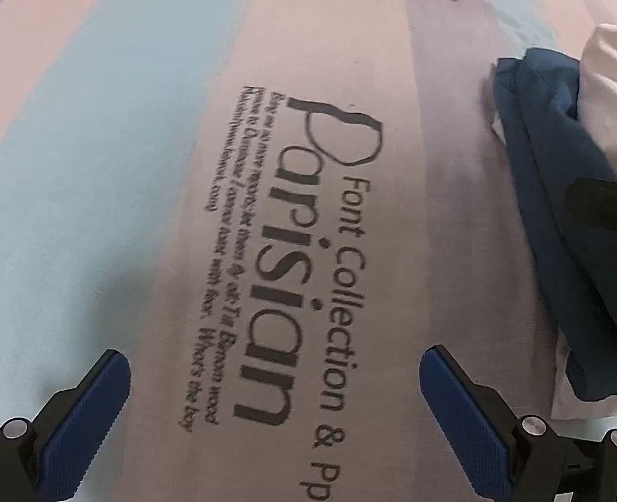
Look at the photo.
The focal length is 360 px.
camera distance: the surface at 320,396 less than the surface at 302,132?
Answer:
Yep.
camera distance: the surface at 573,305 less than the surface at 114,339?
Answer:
Nope.
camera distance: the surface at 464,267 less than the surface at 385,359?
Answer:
Nope.
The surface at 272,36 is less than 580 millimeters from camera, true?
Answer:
Yep.
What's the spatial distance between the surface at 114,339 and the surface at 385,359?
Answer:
135 millimeters.
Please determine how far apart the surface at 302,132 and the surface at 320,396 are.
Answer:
149 millimeters.
